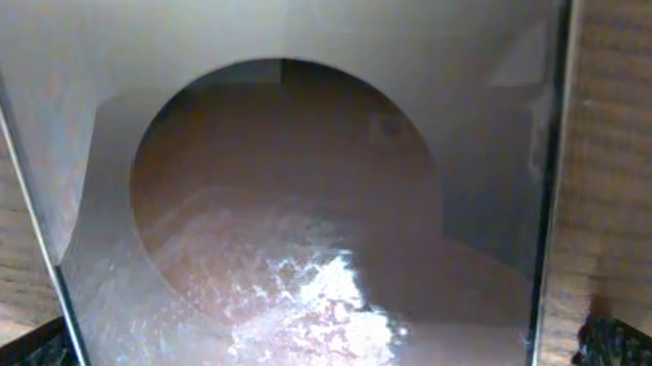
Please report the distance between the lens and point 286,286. 9.1 cm
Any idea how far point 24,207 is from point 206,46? 4.2 cm
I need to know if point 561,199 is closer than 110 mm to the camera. yes
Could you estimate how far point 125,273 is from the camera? 9.1 cm
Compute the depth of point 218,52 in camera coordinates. 7.5 cm
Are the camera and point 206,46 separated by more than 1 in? yes
